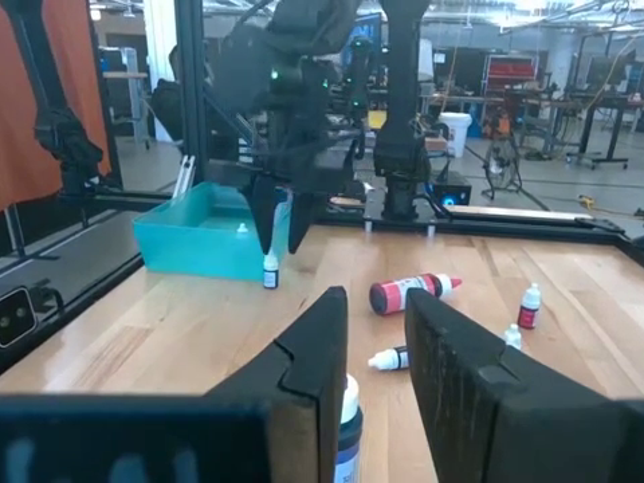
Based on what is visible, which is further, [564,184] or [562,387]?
[564,184]

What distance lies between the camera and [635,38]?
148.07 inches

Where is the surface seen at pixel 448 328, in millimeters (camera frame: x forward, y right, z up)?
(81, 24, -16)

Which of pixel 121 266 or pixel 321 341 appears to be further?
pixel 121 266

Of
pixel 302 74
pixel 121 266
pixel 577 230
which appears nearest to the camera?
pixel 302 74

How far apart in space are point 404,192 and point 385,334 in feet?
1.164

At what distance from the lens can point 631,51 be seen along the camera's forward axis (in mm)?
3806

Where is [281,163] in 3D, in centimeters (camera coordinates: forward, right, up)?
(44.5, -4.1, 8.0)

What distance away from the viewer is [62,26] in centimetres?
215.0

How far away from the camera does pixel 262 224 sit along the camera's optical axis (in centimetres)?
48.3

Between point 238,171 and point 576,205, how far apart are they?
357.3 cm

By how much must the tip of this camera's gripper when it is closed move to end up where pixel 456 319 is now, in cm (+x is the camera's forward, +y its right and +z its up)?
(-2.4, 1.2, 0.3)

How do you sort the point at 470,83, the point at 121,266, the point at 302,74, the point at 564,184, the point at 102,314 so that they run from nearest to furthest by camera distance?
the point at 302,74
the point at 102,314
the point at 121,266
the point at 564,184
the point at 470,83

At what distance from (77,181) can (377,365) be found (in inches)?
27.45

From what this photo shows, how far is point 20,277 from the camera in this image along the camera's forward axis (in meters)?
2.308

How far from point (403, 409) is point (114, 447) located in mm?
343

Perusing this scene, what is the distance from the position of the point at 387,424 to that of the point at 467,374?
0.292 m

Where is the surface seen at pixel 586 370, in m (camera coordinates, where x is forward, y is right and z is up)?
(0.397, 0.248, -0.121)

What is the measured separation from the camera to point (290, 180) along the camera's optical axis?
1.476 feet

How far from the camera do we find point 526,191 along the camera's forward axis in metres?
3.541

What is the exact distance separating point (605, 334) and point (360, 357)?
0.273 m

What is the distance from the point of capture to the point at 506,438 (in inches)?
2.21

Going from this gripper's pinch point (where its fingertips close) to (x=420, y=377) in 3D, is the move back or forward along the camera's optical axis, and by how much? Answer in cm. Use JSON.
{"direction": "back", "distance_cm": 1.7}

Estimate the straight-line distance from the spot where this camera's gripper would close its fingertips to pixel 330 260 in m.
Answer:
0.517

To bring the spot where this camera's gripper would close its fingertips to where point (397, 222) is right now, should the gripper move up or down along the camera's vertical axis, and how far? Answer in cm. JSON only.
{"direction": "up", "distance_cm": 5.1}

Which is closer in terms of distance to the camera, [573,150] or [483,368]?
[483,368]

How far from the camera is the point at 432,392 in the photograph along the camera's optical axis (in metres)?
0.084
